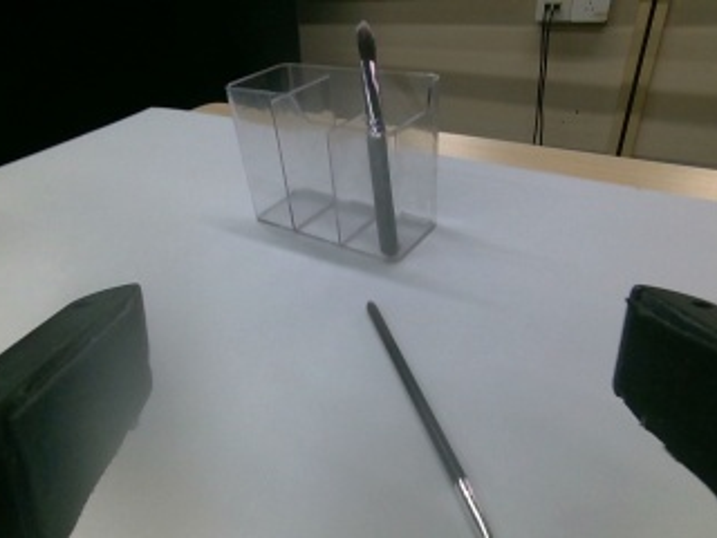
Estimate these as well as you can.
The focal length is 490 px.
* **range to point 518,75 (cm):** 138.1
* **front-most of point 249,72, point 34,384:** point 34,384
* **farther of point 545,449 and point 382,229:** point 382,229
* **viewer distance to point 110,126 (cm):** 59.2
